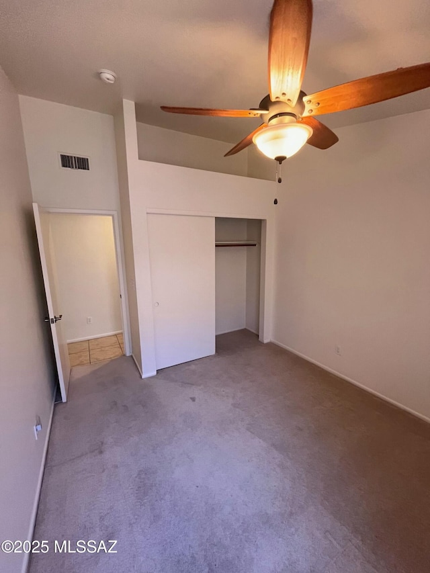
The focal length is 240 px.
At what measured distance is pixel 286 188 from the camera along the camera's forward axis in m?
3.53

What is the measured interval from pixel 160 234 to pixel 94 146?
4.37ft

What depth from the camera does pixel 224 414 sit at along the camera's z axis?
2422mm

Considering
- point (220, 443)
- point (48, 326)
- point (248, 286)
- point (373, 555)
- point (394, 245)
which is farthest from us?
point (248, 286)

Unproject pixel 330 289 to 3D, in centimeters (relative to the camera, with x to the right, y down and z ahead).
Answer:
(148, 4, 309)

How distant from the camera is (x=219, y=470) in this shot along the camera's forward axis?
184 cm

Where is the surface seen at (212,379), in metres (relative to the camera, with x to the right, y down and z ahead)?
(-0.03, 1.16, 3.03)

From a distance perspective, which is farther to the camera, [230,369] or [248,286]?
[248,286]

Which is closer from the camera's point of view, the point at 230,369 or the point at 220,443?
the point at 220,443

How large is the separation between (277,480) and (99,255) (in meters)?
3.99

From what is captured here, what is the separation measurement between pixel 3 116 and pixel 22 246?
3.28ft

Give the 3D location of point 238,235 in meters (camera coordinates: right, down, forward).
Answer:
(0.42, -0.92, 4.39)

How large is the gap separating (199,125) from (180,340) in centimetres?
288

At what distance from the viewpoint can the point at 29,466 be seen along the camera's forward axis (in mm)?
1551

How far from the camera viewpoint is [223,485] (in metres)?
1.73

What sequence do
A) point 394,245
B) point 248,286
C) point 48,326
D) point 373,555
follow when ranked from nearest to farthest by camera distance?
1. point 373,555
2. point 394,245
3. point 48,326
4. point 248,286

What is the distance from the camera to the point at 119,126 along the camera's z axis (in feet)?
9.02

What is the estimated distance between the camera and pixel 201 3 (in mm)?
1376

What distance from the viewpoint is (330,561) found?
4.34 ft

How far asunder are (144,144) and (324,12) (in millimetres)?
2481

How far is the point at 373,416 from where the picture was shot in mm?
2408

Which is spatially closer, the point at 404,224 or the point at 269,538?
the point at 269,538

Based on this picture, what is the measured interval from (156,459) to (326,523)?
1231 mm
